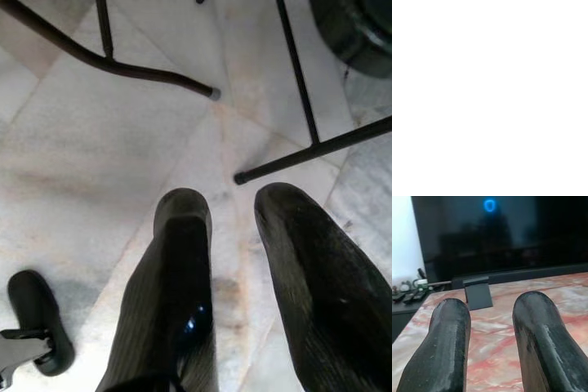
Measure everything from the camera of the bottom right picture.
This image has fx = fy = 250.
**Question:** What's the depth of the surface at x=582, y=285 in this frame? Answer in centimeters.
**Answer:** approx. 74.8 centimetres

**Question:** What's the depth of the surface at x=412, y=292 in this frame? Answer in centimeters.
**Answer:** approx. 153.2 centimetres

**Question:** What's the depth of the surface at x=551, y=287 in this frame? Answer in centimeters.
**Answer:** approx. 76.9 centimetres

